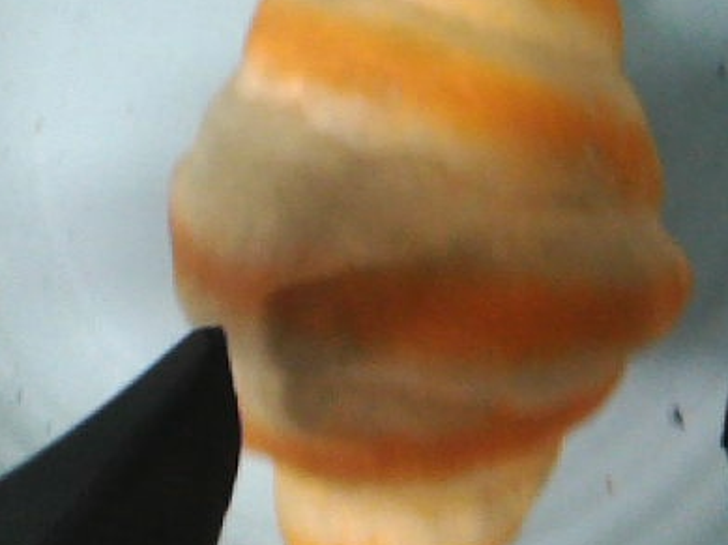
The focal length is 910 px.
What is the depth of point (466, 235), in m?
0.13
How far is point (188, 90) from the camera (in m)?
0.17
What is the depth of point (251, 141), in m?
0.14
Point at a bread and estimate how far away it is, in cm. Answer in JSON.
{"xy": [427, 250], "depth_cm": 12.8}
